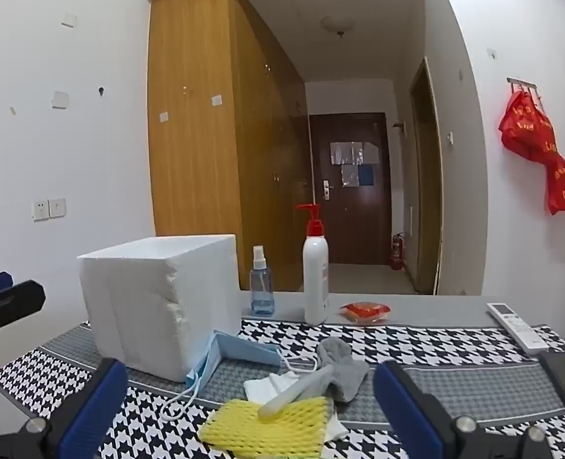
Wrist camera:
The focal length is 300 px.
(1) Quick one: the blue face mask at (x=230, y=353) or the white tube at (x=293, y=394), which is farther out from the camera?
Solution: The blue face mask
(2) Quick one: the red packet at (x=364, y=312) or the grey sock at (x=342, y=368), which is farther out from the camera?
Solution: The red packet
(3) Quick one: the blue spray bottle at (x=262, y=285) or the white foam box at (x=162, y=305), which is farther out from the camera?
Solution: The blue spray bottle
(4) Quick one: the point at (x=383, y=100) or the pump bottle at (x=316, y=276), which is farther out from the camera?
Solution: The point at (x=383, y=100)
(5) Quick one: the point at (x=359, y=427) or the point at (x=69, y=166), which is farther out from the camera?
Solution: The point at (x=69, y=166)
